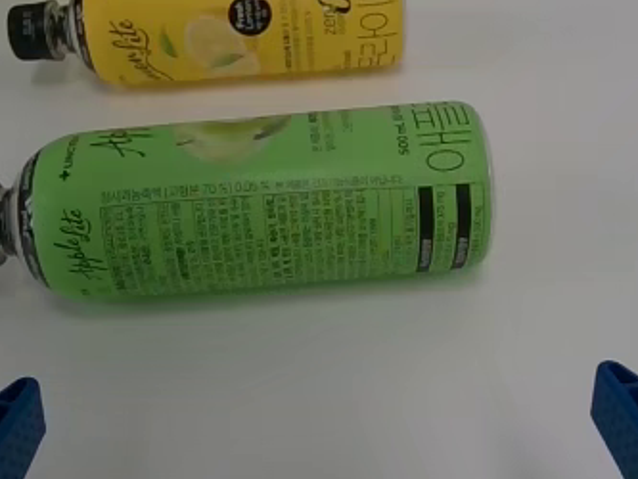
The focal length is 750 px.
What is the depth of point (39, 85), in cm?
41.9
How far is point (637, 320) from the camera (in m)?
0.27
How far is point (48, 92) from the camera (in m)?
0.41
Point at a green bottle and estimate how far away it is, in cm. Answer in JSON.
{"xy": [257, 200], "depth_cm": 25.4}
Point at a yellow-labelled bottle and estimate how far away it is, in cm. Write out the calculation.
Location: (236, 20)
Edge pixels: (10, 34), (402, 3)
Apparent size = sqrt((402 - 10)^2 + (34 - 3)^2) = 393 px
Actual size: about 20.2 cm
Depth = focal length * actual size / apparent size = 750 * 20.2 / 393 = 38.5 cm
